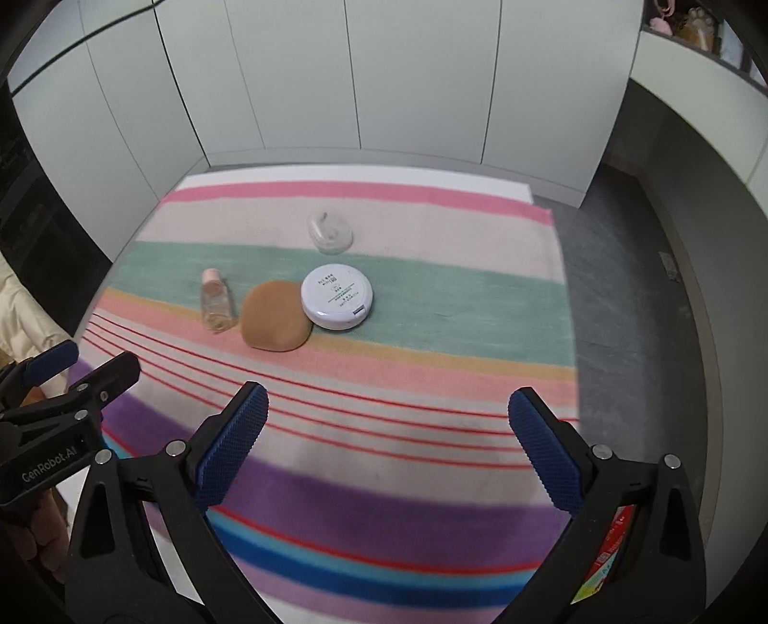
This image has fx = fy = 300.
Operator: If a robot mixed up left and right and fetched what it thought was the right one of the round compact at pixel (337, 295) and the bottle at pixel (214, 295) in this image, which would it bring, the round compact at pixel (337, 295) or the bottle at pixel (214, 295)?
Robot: the bottle
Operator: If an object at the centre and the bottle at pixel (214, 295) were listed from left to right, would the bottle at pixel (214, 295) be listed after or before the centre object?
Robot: before
